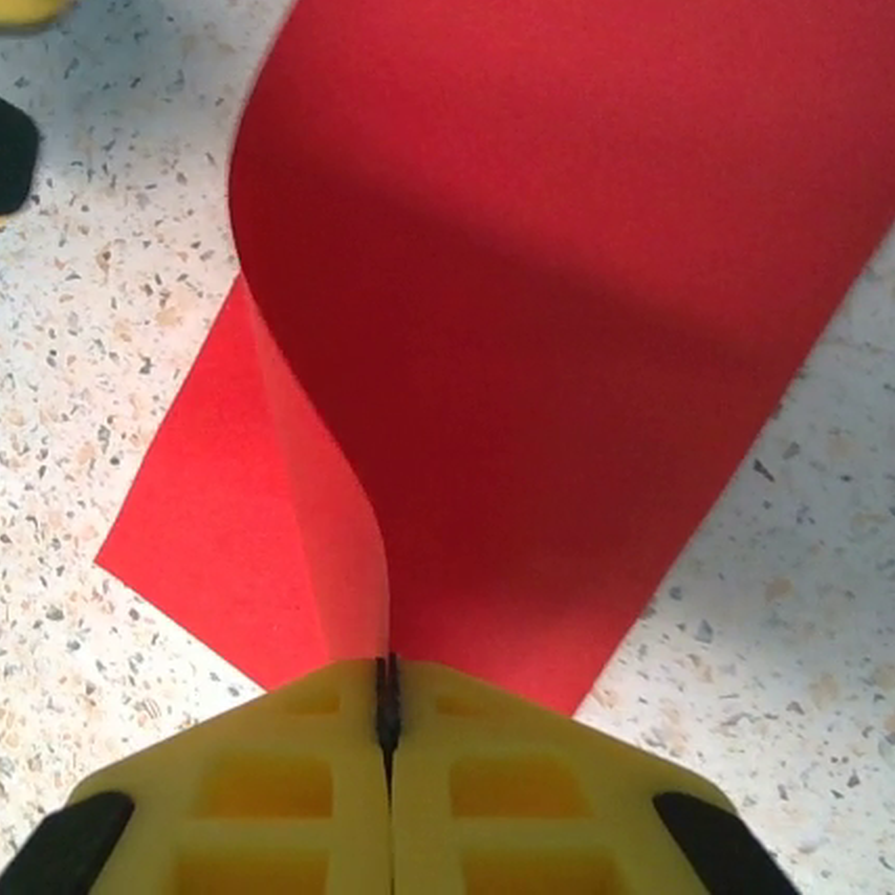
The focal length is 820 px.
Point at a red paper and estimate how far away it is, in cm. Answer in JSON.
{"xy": [581, 145], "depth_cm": 14.2}
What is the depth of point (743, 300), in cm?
13.4
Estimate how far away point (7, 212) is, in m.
0.121
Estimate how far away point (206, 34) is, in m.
0.167
